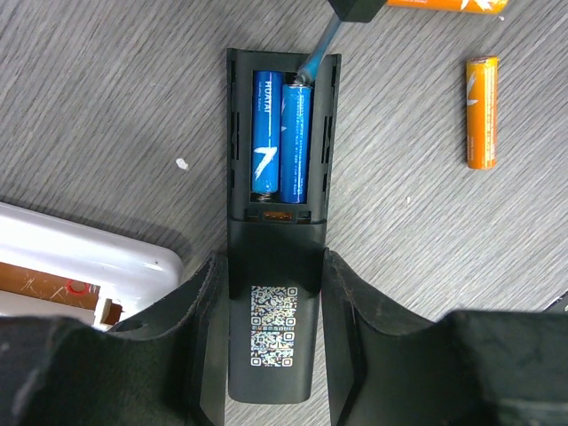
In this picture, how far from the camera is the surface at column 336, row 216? It's 15.2 centimeters away.
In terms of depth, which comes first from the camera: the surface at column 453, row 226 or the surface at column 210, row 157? The surface at column 210, row 157 is in front.
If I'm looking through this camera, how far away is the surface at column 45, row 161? 13.0 centimeters.
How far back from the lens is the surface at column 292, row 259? 13.8 centimeters or so.
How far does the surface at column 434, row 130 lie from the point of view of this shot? About 14.3 centimeters from the camera.
